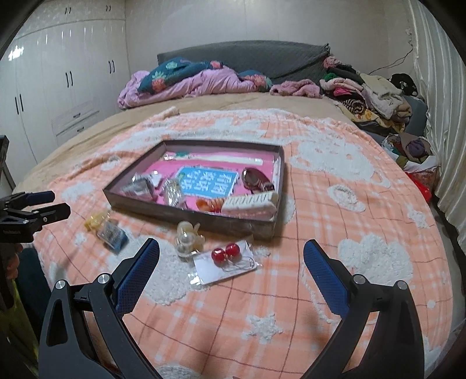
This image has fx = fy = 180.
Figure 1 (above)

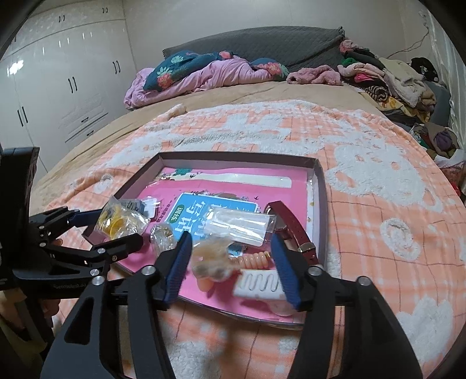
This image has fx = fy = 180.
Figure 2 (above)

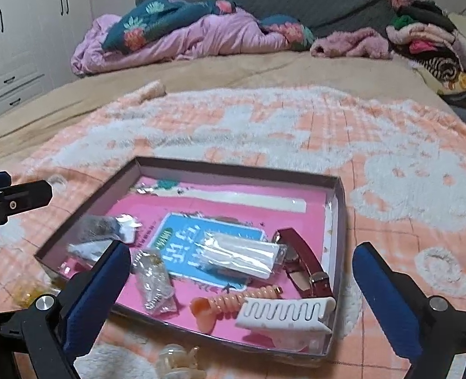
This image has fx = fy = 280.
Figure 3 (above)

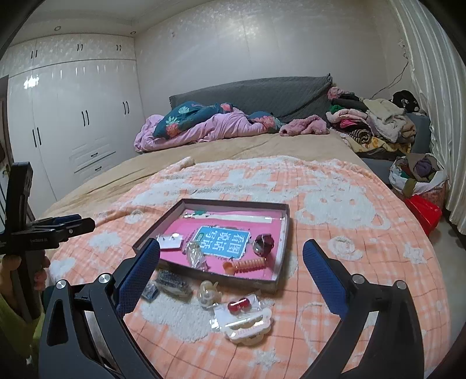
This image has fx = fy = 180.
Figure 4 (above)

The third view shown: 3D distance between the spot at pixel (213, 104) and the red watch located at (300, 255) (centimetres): 54.4
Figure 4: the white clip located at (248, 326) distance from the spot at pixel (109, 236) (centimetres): 46.9
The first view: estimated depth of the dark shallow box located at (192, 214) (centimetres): 22.5
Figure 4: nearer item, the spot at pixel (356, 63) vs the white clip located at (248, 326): white clip located at (248, 326)
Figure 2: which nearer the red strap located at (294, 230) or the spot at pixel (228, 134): red strap located at (294, 230)
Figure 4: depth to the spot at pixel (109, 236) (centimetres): 43.8
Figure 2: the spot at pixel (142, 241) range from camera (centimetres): 15.3
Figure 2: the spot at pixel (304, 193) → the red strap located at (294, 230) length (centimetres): 10.6
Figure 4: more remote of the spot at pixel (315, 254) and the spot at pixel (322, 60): spot at pixel (322, 60)
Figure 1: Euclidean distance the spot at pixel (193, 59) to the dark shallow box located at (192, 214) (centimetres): 228.1
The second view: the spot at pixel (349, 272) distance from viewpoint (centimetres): 14.0
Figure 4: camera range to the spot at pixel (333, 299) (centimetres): 6.5
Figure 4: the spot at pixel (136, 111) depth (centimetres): 251.1
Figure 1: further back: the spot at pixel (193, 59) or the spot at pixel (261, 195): spot at pixel (193, 59)
